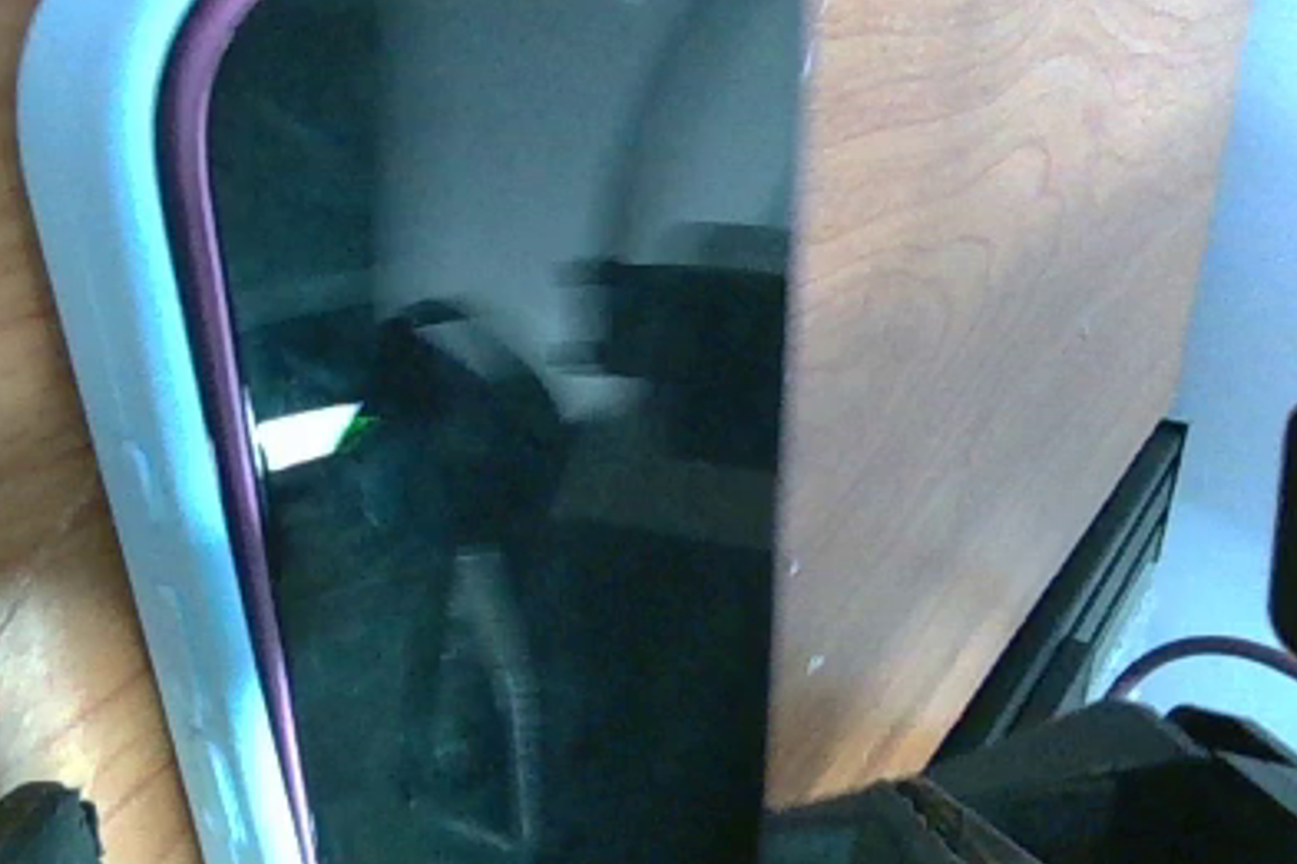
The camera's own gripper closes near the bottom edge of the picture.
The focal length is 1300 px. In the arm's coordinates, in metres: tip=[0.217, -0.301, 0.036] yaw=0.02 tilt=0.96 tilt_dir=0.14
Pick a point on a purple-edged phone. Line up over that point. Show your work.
Purple-edged phone: pixel (478, 137)
Spot straight below the gripper: (323, 791)
Error right in the picture ~ 0.017 m
Error up in the picture ~ 0.050 m
Picture right, in the arm's axes = (cos(yaw), sin(yaw)) = (cos(0.02), sin(0.02)) = (1.000, 0.020)
Picture up, in the arm's axes = (-sin(yaw), cos(yaw)) = (-0.020, 1.000)
Move = error right * picture right + error up * picture up = 0.017 * (1.000, 0.020) + 0.050 * (-0.020, 1.000) = (0.016, 0.050) m
Target = tip + move = (0.217, -0.301) + (0.016, 0.050) = (0.233, -0.251) m
Length of the move = sqrt(0.016**2 + 0.050**2) = 0.052 m
Lined up already (within 0.02 m)? 0.052 >= 0.02, so no
